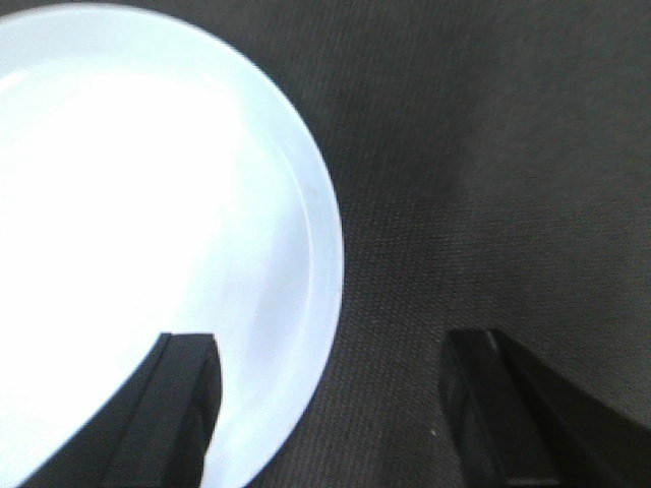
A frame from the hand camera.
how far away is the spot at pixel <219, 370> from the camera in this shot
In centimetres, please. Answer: 11 centimetres
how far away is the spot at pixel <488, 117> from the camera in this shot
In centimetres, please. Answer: 20 centimetres
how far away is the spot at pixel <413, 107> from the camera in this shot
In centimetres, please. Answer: 20 centimetres
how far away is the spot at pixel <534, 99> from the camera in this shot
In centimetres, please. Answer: 20 centimetres
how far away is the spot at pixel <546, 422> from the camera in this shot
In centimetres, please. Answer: 8 centimetres
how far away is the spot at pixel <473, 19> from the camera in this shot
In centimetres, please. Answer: 20 centimetres
